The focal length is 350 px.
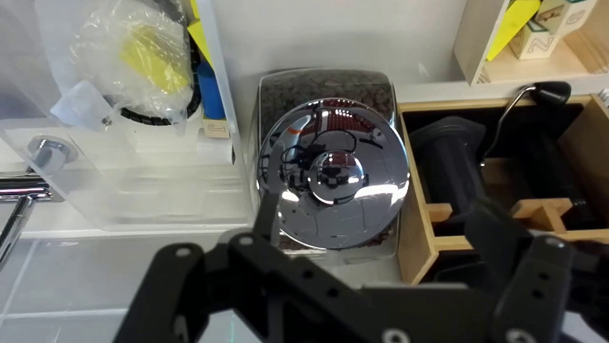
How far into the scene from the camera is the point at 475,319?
84 millimetres

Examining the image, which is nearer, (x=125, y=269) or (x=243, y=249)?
(x=243, y=249)

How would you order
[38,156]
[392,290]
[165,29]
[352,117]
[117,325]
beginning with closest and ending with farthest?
[392,290], [352,117], [165,29], [38,156], [117,325]

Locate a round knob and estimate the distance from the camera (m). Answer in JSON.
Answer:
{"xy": [336, 176], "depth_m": 0.282}

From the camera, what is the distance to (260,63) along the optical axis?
38.1 centimetres

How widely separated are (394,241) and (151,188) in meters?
0.356

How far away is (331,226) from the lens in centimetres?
29.1

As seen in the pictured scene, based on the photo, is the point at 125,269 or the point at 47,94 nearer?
the point at 47,94

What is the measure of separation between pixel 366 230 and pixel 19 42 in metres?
0.343

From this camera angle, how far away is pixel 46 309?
0.431 meters

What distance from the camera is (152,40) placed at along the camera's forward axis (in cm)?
32.6

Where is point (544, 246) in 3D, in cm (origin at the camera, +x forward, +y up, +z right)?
(11.2, -2.4, 7.6)

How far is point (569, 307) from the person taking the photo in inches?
4.54

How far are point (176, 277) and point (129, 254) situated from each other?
0.438 meters

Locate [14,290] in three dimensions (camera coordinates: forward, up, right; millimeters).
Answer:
(445, -150, -371)

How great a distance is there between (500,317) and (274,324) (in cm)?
5.7

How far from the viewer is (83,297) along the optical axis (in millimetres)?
441

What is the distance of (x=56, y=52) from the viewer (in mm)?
329
